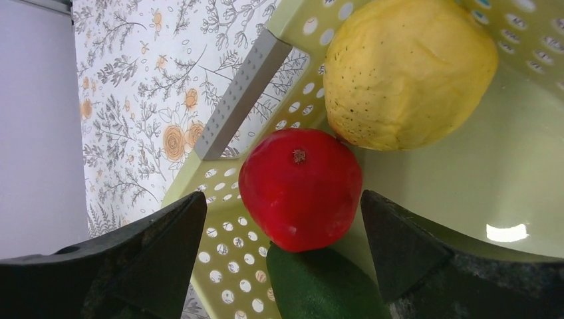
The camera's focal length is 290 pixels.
Q1. In this wrist-cam shot, is the pale green basket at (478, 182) right of the fingers? True or false?
A1. true

Q2. How far ahead of the fingertips, along the gripper's axis, is the red toy fruit, in mm?
A2. 6

Q3. How far ahead along the tool axis is the pale green basket from the TCP, in mm?
A3. 10

Q4. What left-right shift would put the TCP in line with the red toy fruit, in mm? Positive means right.
A4. 9

